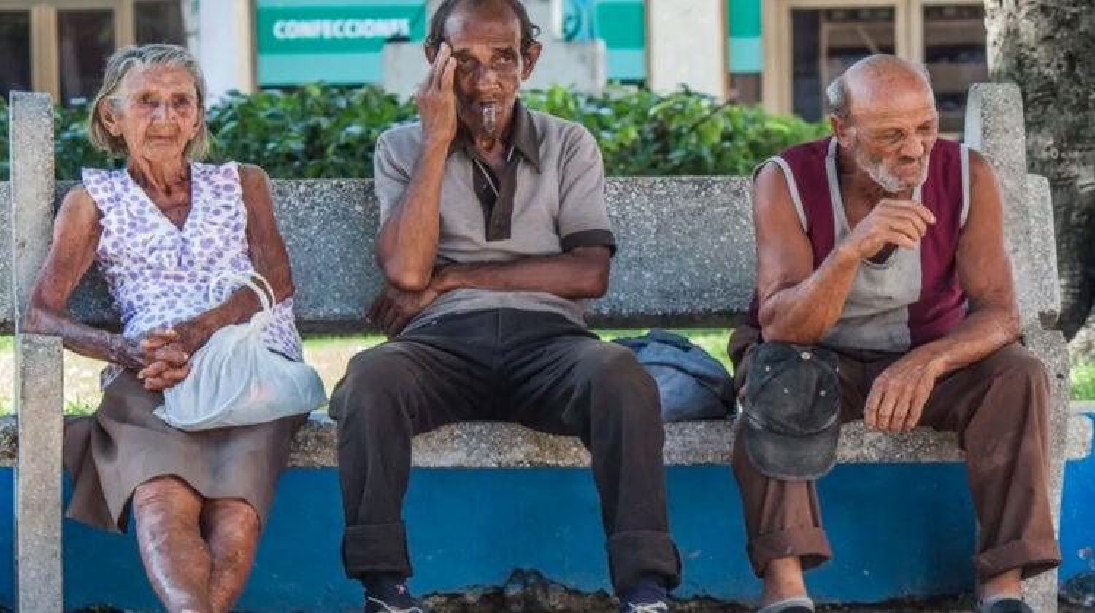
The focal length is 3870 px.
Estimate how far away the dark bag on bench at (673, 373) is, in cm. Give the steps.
Opposite edges: (612, 340), (734, 412)
Real span: about 33.6 cm
Apparent span = sqrt((734 - 612)^2 + (412 - 340)^2) = 142 px
Depth = focal length * real span / apparent span = 3870 * 33.6 / 142 = 915.7 cm
